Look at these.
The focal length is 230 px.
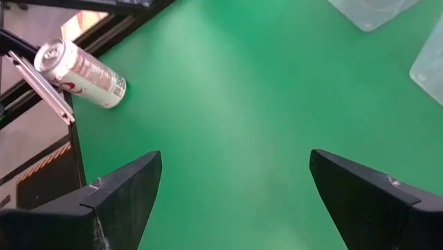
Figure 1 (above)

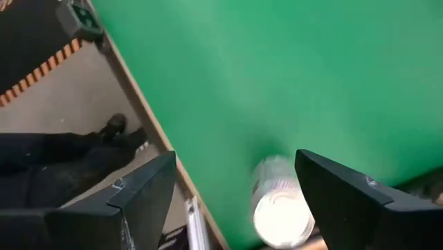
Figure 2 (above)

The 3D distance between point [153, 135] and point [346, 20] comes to 0.32 metres.
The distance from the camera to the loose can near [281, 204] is 0.22 metres.
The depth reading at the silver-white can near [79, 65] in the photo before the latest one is 0.32 metres.
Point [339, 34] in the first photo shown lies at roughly 0.30 metres from the camera.
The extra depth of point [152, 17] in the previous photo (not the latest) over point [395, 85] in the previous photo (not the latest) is 0.19 metres.
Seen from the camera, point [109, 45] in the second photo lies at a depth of 0.36 metres.
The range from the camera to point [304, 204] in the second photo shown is 0.21 metres.
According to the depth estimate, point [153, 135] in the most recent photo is 0.36 metres from the camera.
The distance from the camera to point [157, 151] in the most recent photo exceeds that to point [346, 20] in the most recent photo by 0.07 metres.
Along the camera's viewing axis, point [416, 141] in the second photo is 0.29 metres out.
